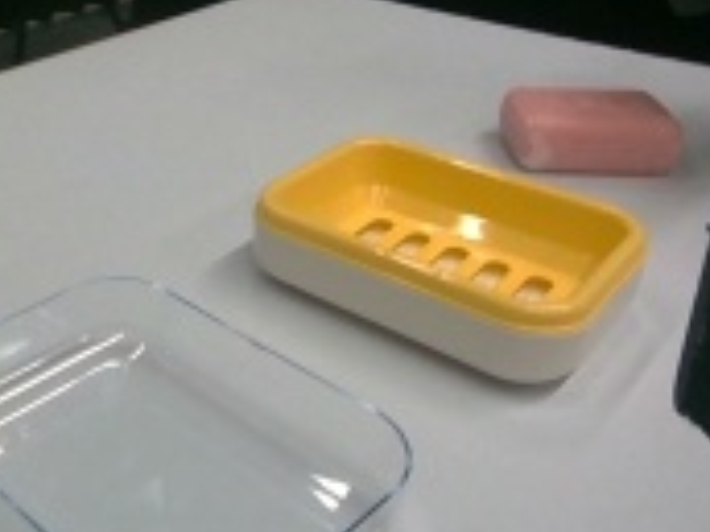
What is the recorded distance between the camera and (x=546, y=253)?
0.38 metres

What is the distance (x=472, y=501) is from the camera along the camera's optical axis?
27.9cm

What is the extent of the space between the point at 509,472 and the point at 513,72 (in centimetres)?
37.7

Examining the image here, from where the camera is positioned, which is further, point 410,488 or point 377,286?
point 377,286

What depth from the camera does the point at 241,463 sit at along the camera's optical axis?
277 mm

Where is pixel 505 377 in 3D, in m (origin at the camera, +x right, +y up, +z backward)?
(0.048, -0.036, -0.319)

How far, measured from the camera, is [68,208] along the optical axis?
408 millimetres

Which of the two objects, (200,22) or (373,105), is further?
(200,22)

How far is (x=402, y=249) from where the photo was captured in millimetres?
388

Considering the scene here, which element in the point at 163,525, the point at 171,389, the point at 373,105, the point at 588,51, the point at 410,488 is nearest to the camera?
the point at 163,525

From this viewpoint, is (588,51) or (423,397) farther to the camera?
(588,51)

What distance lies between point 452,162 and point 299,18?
346 mm

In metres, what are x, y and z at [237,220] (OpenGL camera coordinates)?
(-0.054, 0.021, -0.411)

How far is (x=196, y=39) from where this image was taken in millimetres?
644

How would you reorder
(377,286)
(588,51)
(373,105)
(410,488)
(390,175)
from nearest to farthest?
(410,488)
(377,286)
(390,175)
(373,105)
(588,51)

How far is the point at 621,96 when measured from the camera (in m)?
0.50

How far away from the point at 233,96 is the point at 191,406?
29.0cm

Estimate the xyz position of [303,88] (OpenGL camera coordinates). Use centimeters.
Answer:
(-3.3, 11.2, -56.6)

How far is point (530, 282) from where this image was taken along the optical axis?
371 mm

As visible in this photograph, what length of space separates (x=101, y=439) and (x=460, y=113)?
33.3cm

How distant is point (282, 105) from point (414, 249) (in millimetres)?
188

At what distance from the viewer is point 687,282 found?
399mm

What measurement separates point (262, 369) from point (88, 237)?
5.50 inches
